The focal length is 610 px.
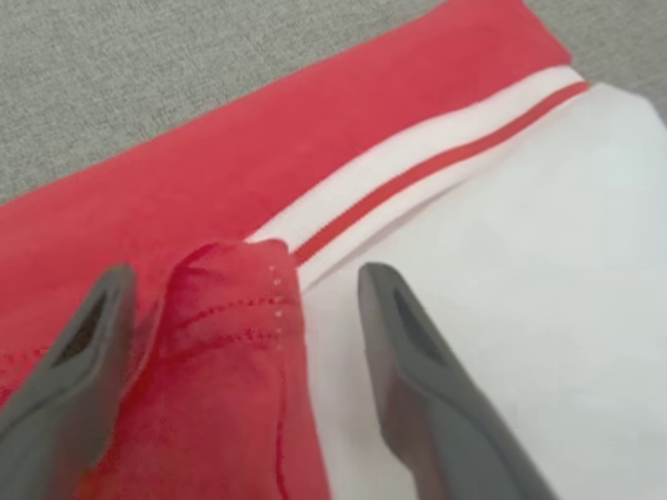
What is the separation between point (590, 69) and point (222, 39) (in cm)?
10.7

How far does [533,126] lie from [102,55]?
0.400ft

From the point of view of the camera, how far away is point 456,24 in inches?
7.21

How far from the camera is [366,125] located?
163 mm

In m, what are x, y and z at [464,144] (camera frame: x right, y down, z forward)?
(0.034, -0.028, 0.166)

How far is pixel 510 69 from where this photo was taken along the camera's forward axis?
0.180 meters

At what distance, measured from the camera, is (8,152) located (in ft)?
0.479

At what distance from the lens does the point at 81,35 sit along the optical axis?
0.169m

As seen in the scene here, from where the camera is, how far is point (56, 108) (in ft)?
0.506

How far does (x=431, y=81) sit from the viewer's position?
17.4 cm

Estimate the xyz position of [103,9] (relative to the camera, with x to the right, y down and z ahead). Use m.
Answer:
(-0.070, -0.075, 0.177)

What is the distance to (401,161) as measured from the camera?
0.159 meters

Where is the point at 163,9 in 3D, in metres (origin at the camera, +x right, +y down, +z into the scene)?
(-0.052, -0.074, 0.179)

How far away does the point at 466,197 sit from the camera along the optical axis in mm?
156
